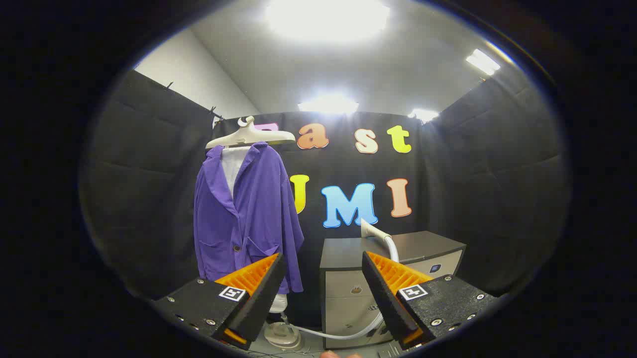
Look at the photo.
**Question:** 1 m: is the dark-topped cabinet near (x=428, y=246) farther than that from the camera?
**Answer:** no

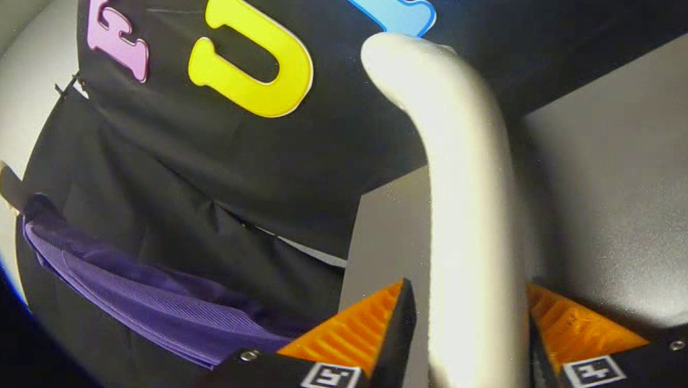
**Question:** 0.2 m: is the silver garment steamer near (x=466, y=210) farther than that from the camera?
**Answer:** no

